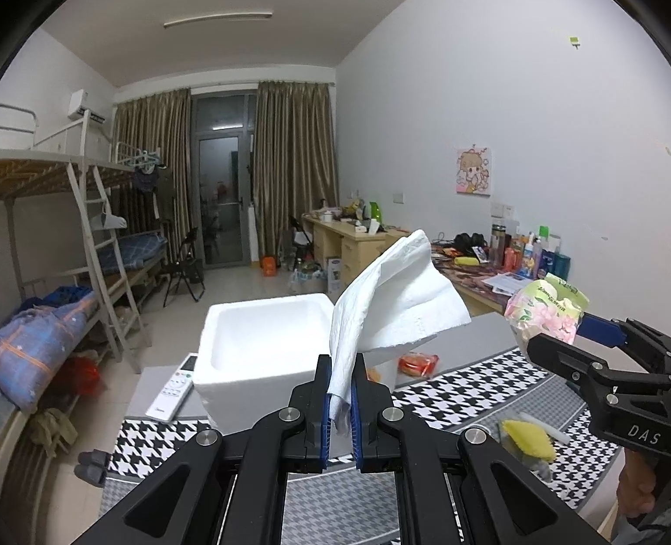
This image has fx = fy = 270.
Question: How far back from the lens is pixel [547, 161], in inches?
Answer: 37.0 inches.

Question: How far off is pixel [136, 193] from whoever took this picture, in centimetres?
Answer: 285.7 centimetres.

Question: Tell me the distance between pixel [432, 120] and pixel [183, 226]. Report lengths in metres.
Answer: 3.247 metres.

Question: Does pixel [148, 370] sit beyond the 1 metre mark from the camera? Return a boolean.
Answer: False

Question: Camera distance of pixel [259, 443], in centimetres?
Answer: 6.2 centimetres.

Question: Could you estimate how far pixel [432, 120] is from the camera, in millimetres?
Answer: 1719 millimetres.

